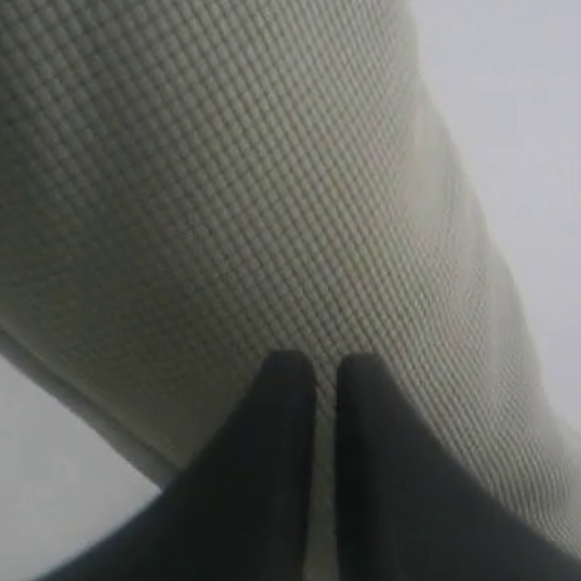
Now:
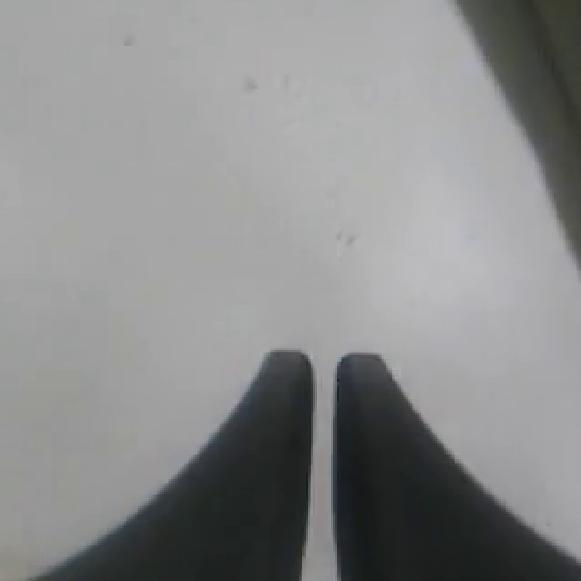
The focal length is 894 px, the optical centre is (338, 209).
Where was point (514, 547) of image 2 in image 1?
on the gripper
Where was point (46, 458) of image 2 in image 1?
out of view
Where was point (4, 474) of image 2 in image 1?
out of view
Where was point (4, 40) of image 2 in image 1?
out of view
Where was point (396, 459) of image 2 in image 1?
on the gripper
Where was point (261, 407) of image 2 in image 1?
on the gripper
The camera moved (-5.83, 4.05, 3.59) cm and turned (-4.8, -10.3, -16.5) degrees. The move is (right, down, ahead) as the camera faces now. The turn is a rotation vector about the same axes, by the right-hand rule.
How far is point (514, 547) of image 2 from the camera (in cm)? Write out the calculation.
Match in image 1: it moves with the camera, so can't triangulate
Depth ≈ 7.2 cm
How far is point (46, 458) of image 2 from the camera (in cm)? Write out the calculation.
Match in image 1: out of view, so can't triangulate
Depth ≈ 69.2 cm
